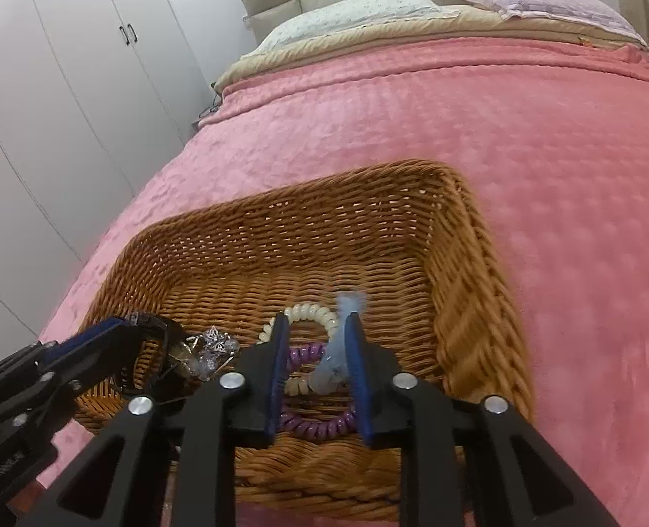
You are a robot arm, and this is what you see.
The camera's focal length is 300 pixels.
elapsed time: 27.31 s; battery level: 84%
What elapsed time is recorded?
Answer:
The recorded elapsed time is 27.31 s.
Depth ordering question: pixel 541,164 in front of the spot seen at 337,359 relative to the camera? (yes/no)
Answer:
No
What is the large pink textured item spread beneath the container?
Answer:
It is a pink bedspread or blanket covering the bed.
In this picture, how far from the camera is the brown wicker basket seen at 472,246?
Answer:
~5.2 inches
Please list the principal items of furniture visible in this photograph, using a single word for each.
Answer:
Bed, wardrobe
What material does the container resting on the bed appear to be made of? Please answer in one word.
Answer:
Wicker
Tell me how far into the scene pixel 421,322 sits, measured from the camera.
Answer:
~6.8 inches
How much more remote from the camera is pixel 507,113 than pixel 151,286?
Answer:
~3.2 inches
